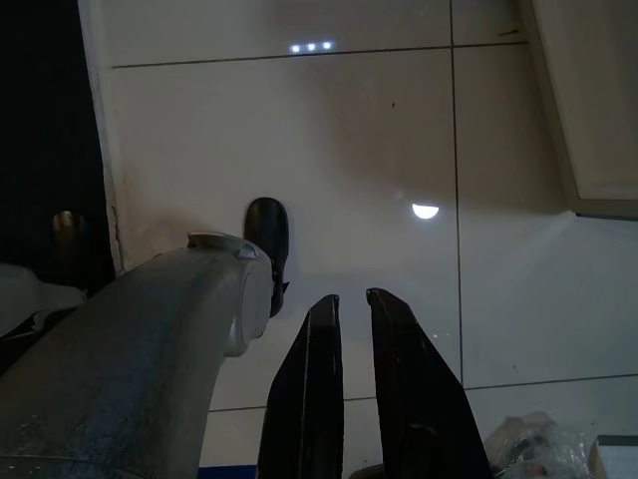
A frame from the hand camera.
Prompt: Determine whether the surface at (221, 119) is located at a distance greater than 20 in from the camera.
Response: yes

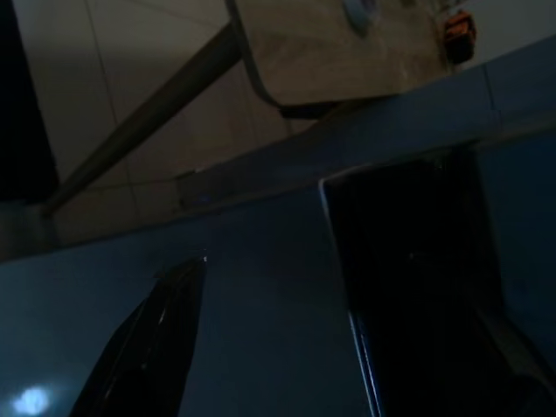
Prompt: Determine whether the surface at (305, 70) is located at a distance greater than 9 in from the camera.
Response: yes

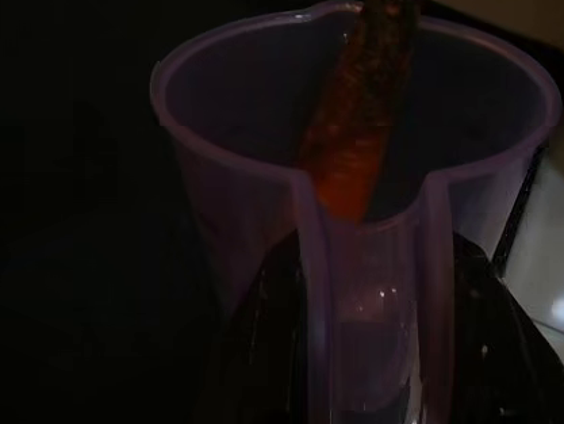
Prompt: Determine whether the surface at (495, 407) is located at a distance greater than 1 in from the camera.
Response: yes

